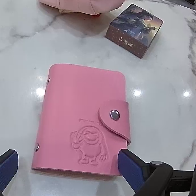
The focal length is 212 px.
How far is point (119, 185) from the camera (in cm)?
17.0
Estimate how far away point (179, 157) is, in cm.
19.3
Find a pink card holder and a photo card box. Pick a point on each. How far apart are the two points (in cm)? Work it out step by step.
Pink card holder: pixel (82, 118), depth: about 17.4 cm
Photo card box: pixel (134, 29), depth: about 25.4 cm
Offset across the image: about 13.2 cm
Depth offset = 25.4 - 17.4 = 8.0 cm
Distance = sqrt(offset across the image^2 + depth offset^2) = sqrt(13.2^2 + 8.0^2) = 15.4 cm
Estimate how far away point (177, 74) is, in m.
0.26
